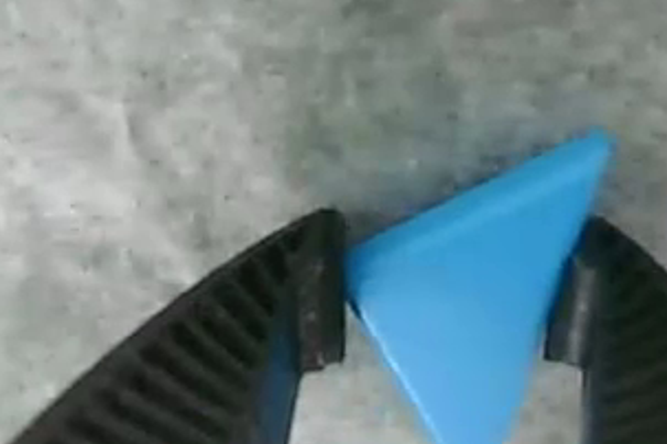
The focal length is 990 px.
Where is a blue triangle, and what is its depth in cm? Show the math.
Position in the image: (483, 264)
Edge pixels: (350, 252), (546, 322)
Apparent span = √((546 − 350)² + (322 − 252)²) = 208 px
Real span ≈ 2.5 cm
Depth = focal length × real span / apparent span = 990 × 2.5 / 208 = 11.9 cm
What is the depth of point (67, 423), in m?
0.087
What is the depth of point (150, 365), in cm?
9.4
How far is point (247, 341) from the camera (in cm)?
9.9
